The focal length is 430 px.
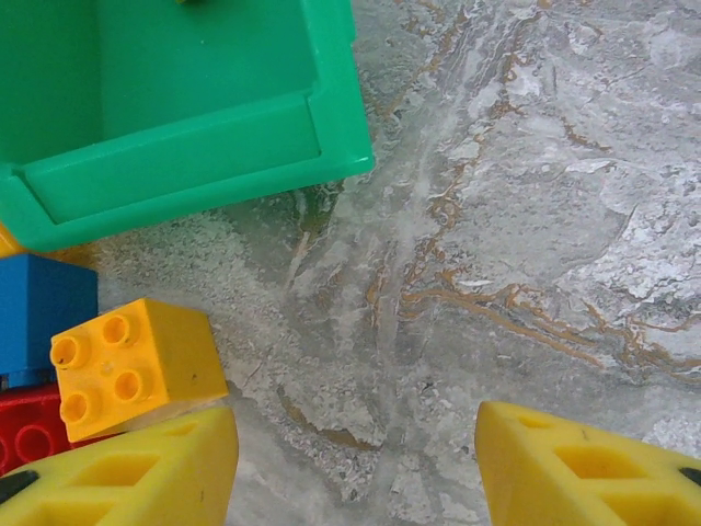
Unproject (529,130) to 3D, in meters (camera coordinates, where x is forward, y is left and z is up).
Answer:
(0.157, -0.065, 0.049)

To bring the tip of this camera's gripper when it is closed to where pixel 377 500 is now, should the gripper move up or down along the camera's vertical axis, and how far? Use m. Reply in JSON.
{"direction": "down", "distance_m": 0.041}

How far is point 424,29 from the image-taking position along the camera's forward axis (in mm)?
174

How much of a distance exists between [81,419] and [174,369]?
26mm

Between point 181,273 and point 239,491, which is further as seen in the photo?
point 181,273

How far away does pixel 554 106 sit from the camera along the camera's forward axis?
157 millimetres

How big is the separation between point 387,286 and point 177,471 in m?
0.098

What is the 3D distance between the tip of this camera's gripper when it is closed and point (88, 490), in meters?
0.051

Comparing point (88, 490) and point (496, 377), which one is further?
point (496, 377)

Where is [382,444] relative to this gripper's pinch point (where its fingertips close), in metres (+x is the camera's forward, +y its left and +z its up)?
(0.047, -0.009, -0.024)

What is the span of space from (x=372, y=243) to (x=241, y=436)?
8.2 cm

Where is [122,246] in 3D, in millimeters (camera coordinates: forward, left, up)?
(174, 94, 7)

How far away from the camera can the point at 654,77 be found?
6.05 inches

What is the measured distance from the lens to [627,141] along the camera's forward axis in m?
0.150

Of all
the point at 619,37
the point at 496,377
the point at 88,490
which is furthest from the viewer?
the point at 619,37

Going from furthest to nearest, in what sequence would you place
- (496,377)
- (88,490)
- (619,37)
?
1. (619,37)
2. (496,377)
3. (88,490)

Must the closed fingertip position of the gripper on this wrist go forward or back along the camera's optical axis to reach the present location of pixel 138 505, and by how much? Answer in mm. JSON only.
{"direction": "back", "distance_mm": 37}

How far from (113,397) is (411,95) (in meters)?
0.145

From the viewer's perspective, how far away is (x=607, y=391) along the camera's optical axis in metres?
0.133

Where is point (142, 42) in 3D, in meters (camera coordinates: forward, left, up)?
(0.192, 0.095, 0.100)

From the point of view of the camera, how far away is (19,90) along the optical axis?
5.53 inches

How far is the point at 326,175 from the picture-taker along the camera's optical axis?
136 millimetres

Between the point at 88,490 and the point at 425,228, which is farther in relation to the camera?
the point at 425,228

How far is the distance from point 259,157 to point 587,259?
113mm

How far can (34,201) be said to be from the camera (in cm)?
13.1

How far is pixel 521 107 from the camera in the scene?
0.523 feet

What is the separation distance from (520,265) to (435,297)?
0.102ft
